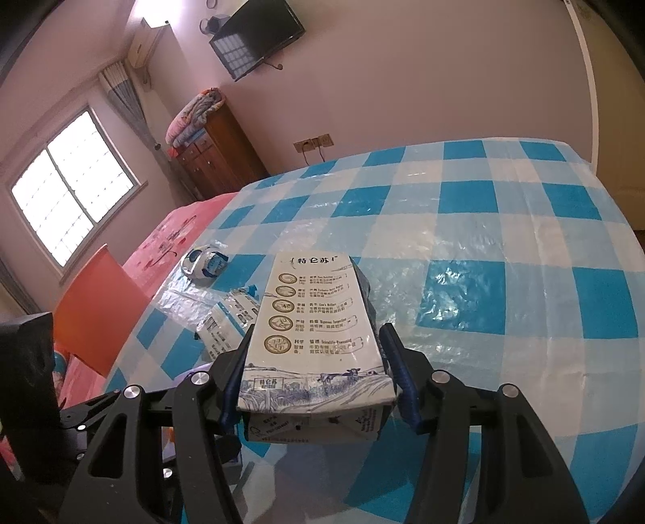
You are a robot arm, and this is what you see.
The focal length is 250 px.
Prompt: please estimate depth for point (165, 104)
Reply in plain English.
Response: The camera sees point (165, 104) at a depth of 1996 mm.

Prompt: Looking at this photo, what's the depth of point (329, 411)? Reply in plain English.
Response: The range from the camera to point (329, 411) is 70 mm.

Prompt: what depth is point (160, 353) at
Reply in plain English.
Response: In camera coordinates, point (160, 353) has a depth of 228 mm.

